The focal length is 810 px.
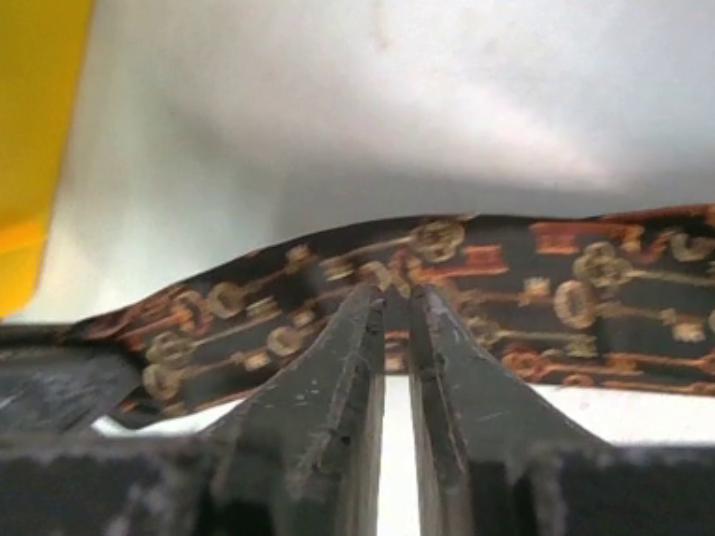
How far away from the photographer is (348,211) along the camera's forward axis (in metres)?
0.22

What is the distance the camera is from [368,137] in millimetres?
210

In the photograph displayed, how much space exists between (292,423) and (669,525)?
57mm

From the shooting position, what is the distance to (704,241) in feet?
0.51

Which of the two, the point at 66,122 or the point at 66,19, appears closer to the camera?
the point at 66,19

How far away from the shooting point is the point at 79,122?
0.28 metres

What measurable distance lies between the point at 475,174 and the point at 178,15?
0.353ft

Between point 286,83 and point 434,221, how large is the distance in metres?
0.06

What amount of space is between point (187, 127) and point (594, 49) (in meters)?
0.13

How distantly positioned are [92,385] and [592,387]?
0.406 feet

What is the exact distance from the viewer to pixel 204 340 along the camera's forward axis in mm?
209

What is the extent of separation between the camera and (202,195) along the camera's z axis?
254mm

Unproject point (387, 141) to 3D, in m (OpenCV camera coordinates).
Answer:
(0.008, -0.033, 0.207)

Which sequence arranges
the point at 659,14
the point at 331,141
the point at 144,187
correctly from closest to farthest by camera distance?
the point at 659,14
the point at 331,141
the point at 144,187

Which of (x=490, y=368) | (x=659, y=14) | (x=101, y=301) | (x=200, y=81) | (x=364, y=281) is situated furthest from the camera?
(x=101, y=301)

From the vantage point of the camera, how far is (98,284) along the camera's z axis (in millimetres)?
301

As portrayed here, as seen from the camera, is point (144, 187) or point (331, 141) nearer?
point (331, 141)

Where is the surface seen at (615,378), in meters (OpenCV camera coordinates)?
(0.057, 0.024, 0.176)

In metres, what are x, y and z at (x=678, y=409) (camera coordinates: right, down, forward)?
(0.071, 0.031, 0.178)

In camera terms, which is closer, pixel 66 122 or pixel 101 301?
pixel 66 122

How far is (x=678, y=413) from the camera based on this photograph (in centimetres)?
17.8

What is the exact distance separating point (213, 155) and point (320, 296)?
0.230 ft

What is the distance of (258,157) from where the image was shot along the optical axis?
0.24 m
